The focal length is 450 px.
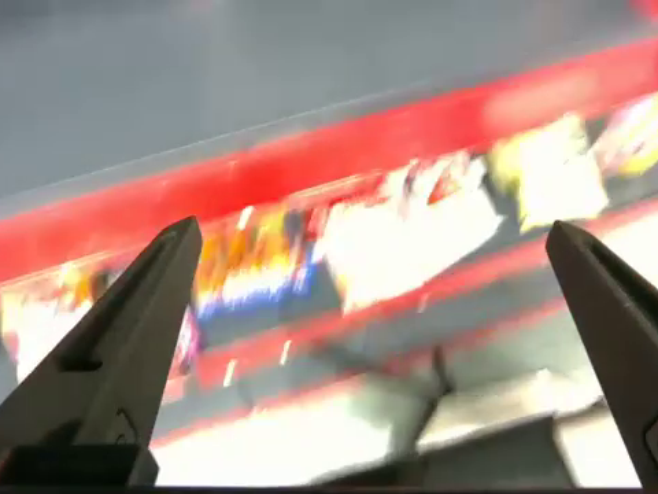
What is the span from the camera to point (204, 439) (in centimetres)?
98.9

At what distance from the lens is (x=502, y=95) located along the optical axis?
0.864ft

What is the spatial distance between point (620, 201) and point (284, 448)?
83.3 centimetres

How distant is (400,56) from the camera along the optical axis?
27.1 cm

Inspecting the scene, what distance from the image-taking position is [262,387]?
0.962 metres

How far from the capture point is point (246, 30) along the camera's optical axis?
28.5cm

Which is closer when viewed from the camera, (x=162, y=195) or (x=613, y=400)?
(x=613, y=400)

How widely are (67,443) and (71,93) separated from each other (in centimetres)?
26.1

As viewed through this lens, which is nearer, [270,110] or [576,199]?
[270,110]

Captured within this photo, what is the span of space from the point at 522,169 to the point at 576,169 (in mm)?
90

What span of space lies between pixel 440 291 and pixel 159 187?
1.652ft

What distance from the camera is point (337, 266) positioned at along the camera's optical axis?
626mm

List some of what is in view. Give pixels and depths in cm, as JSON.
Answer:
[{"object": "shelf", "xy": [317, 137], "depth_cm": 24.9}]

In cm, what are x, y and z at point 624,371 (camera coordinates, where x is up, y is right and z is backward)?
(-2.6, 6.2, -9.0)

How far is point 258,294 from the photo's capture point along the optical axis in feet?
1.985

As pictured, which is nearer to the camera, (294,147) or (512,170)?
(294,147)

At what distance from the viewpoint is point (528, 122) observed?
28.1 centimetres

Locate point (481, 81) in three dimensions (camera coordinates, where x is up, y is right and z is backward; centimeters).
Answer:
(9.8, 9.1, -26.2)
